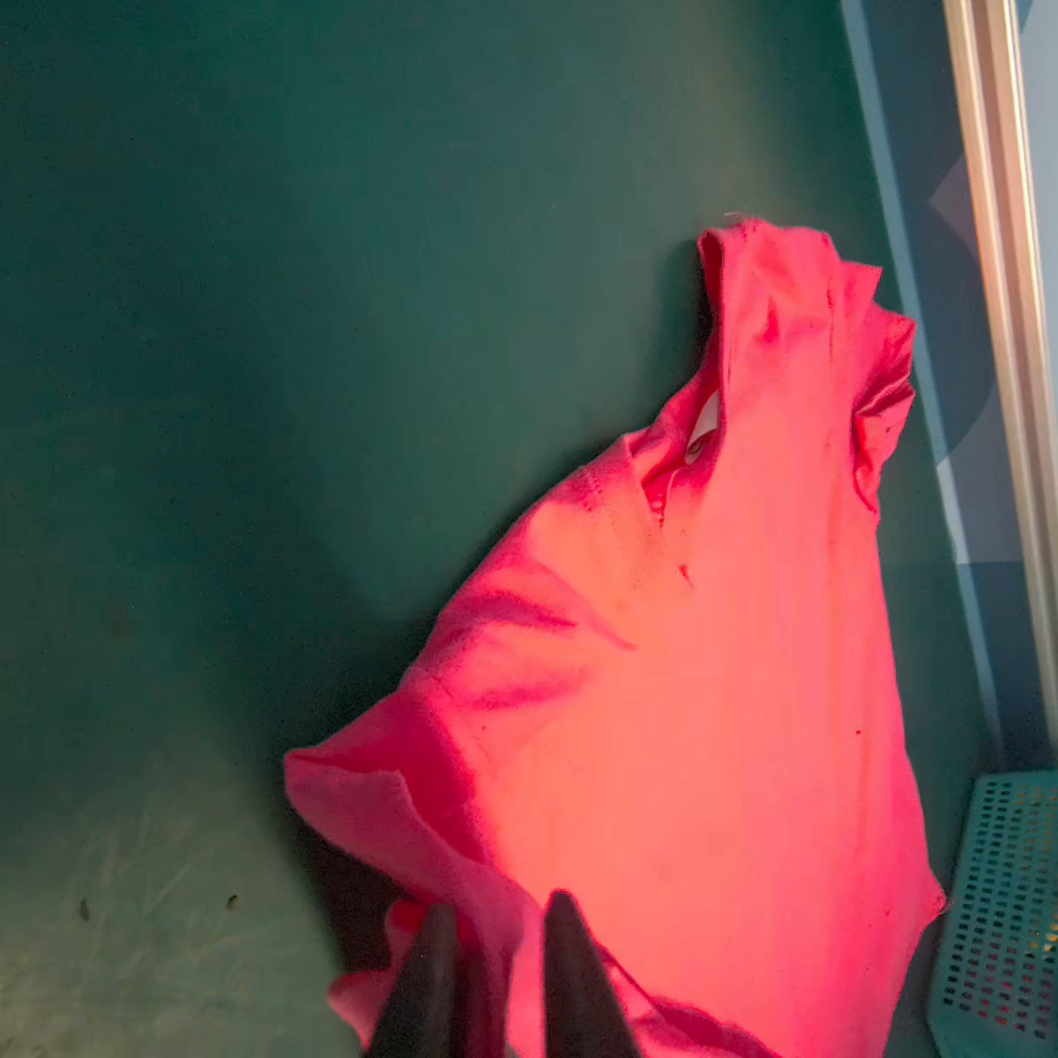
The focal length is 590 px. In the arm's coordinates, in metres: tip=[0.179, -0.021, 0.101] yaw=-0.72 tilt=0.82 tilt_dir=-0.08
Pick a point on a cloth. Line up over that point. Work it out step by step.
Cloth: pixel (636, 733)
Spot straight below the gripper: (493, 916)
Error right in the image ≈ 0.156 m
Error up in the image ≈ -0.017 m, after correcting for the viewing angle (in raw pixels, the point is above the landing spot)
Image right, in the arm's axes = (cos(yaw), sin(yaw)) = (cos(-0.72), sin(-0.72)) = (0.752, -0.659)
Image up, in the arm's axes = (-sin(yaw), cos(yaw)) = (0.659, 0.752)
Move = error right × image right + error up × image up = 0.156 × (0.752, -0.659) + (-0.017) × (0.659, 0.752) = (0.106, -0.116) m
Target = tip + move = (0.179, -0.021) + (0.106, -0.116) = (0.285, -0.137) m
Length of the move = √(0.106² + (-0.116)²) = 0.157 m
Lined up before the move (within 0.02 m)? 0.157 ≥ 0.02, so no
